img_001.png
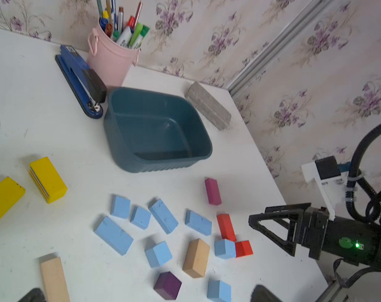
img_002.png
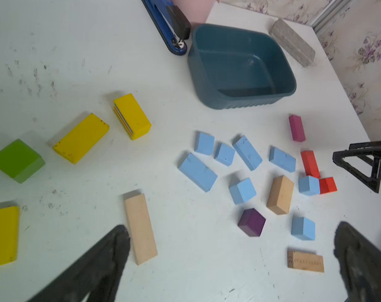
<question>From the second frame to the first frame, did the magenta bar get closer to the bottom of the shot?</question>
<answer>Yes</answer>
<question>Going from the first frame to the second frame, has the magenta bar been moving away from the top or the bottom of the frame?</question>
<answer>The bottom</answer>
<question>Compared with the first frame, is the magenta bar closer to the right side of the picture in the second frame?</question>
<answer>Yes</answer>
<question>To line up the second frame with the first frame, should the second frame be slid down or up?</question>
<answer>Down</answer>
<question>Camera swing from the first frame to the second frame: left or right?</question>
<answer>Left</answer>
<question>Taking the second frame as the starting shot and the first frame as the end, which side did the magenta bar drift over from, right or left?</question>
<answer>Right</answer>
